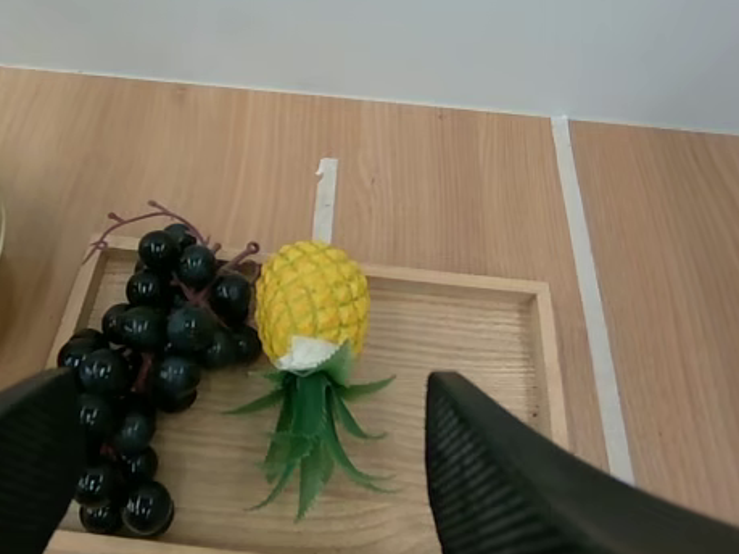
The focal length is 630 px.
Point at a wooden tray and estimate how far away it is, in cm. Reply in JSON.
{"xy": [477, 327], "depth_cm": 35.1}
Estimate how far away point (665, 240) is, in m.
0.400
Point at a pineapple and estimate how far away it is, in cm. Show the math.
Location: (309, 292)
Endpoints: (306, 511), (321, 243)
Size in the image = sqrt((321 - 306)^2 + (511 - 243)^2) = 268 px
True size: about 12.6 cm
Depth = focal length * true size / size in the image = 630 * 12.6 / 268 = 29.6 cm
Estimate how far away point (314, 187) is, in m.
0.411
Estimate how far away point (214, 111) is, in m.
0.444
